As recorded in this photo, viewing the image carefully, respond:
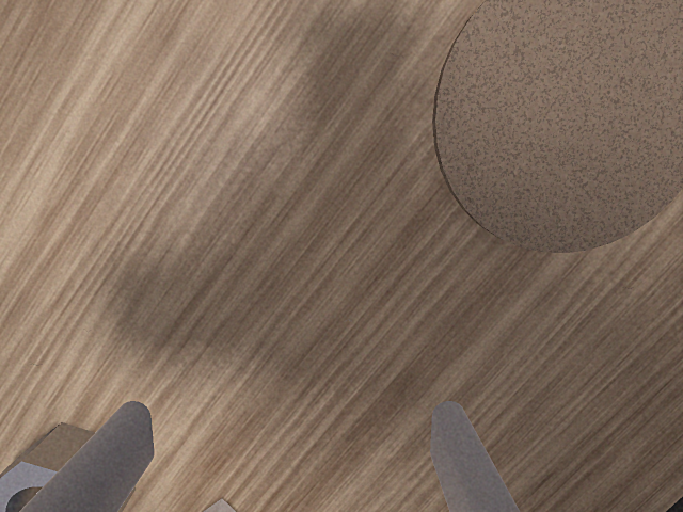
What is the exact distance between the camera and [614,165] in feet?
0.430

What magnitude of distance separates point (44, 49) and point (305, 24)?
0.260 ft

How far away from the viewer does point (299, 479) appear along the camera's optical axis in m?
0.160

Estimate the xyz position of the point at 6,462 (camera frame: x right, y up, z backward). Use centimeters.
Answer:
(-12.8, -7.9, -15.4)

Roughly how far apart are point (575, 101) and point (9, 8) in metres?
0.173

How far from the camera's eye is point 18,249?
0.135 meters

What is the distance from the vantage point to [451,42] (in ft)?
0.409

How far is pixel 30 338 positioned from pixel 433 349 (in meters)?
0.144

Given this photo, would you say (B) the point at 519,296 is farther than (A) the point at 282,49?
Yes

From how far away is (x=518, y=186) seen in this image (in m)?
0.132

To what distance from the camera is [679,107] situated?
0.127 m

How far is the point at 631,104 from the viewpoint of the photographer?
0.416ft

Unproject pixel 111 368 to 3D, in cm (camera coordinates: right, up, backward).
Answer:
(-8.3, -4.1, -14.6)

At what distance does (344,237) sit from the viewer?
138 millimetres

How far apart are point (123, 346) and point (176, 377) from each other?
0.022 meters
